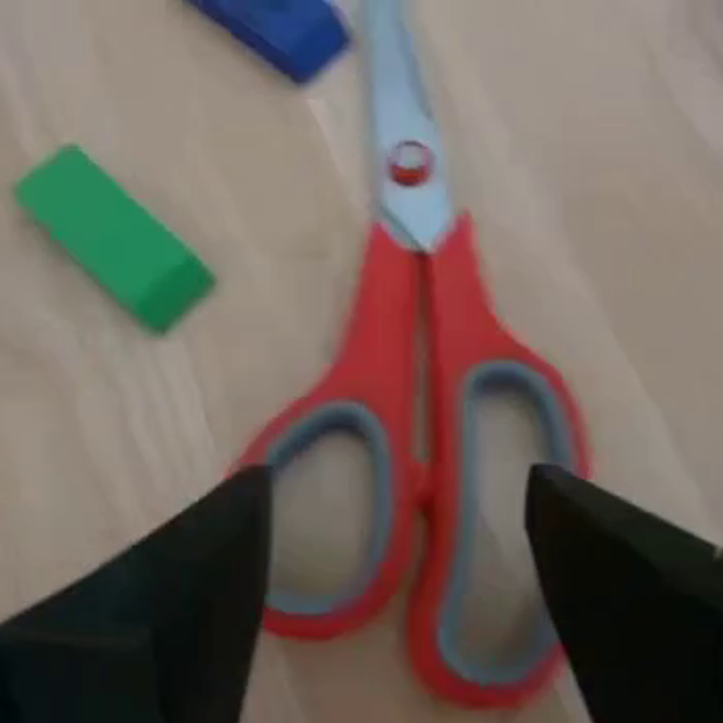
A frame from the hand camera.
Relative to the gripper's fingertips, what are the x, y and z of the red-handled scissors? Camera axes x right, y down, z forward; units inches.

(0.3, -1.8, 1.7)

